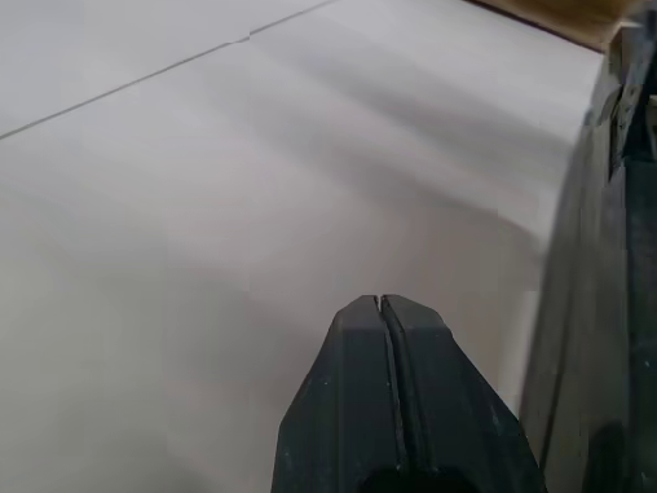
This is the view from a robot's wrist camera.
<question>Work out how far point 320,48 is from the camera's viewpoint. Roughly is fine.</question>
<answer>323 mm</answer>
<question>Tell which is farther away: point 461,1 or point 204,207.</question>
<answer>point 461,1</answer>
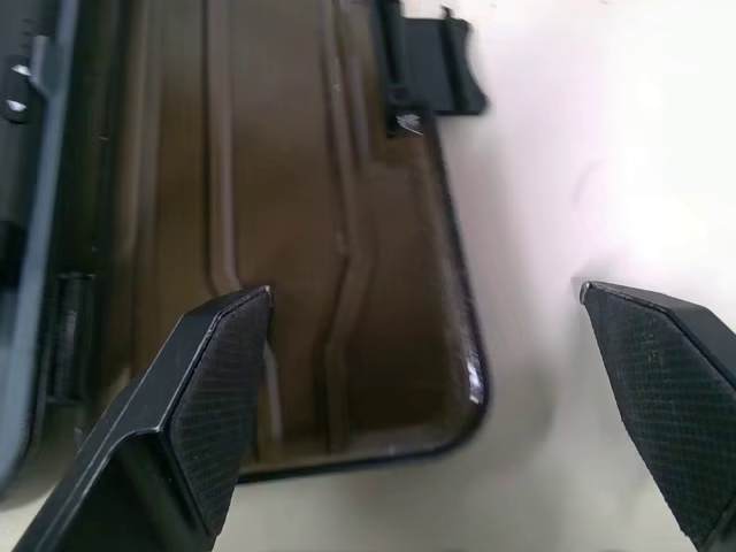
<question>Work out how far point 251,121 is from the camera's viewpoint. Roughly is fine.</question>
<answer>112 mm</answer>
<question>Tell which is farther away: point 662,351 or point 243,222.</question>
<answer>point 243,222</answer>
